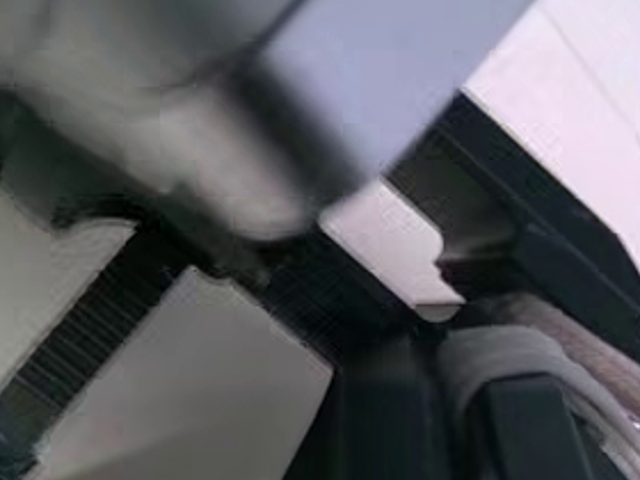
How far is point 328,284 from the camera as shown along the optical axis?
103 millimetres

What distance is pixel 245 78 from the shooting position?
0.070 metres

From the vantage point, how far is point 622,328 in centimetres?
9.7

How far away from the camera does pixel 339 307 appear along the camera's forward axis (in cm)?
10.3

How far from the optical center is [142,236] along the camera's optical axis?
11.9cm

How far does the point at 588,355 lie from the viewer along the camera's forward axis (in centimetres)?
9.3

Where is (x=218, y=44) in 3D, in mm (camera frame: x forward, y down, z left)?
(68, -14, 7)

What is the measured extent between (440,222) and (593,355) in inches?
1.05

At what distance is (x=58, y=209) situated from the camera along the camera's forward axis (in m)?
0.114

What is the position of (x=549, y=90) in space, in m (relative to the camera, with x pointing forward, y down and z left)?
(0.316, -0.051, -0.079)

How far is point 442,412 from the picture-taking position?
0.247 feet

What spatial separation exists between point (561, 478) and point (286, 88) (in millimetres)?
36

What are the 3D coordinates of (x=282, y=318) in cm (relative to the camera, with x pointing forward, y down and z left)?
(10.6, 0.9, 0.4)

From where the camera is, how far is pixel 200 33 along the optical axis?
0.068 meters
